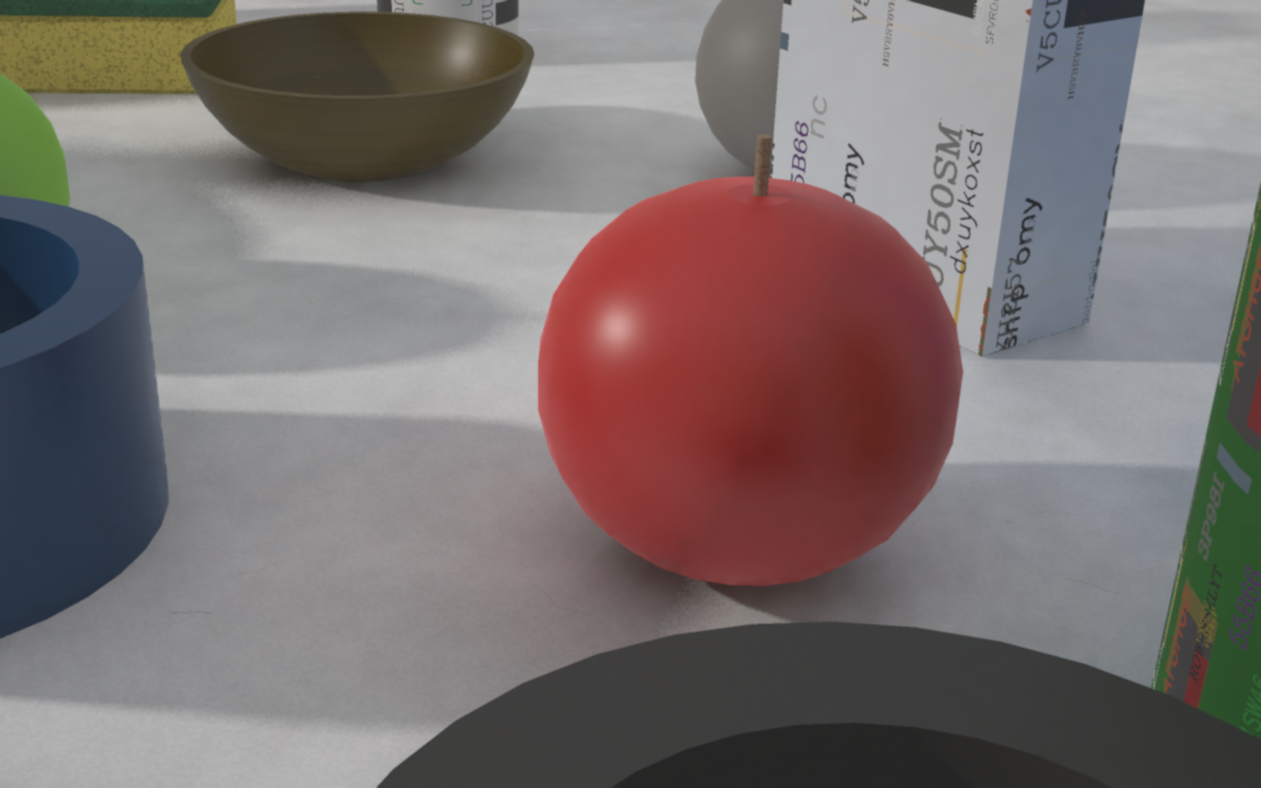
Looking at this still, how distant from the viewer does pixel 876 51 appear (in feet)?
1.260

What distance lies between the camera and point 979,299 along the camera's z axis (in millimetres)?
375

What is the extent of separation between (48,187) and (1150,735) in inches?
11.21

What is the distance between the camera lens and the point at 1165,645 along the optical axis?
0.232 metres

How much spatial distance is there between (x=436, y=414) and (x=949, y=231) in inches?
5.14

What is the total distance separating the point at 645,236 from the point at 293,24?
302 mm

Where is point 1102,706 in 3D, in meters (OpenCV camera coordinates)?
(0.053, 0.035, 0.179)

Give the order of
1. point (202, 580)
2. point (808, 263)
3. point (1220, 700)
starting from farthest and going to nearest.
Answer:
point (202, 580)
point (808, 263)
point (1220, 700)

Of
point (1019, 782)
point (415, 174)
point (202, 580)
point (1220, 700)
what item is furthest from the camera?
point (415, 174)

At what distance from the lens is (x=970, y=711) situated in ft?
0.581

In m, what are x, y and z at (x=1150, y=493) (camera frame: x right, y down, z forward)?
(0.106, 0.020, 0.322)

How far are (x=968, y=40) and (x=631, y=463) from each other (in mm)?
158

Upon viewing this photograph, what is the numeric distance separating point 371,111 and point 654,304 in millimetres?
216

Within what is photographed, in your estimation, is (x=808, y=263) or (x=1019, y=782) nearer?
(x=1019, y=782)

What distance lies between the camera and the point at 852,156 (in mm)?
400

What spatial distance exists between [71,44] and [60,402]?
0.329m

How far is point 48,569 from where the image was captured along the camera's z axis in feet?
0.878

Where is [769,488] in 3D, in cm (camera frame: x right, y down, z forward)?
(2.2, 1.5, 25.1)

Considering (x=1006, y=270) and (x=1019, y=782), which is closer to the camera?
(x=1019, y=782)

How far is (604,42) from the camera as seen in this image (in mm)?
648

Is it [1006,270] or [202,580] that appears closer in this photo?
[202,580]

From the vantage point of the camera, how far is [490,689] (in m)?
0.256

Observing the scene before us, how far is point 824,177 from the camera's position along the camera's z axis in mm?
411
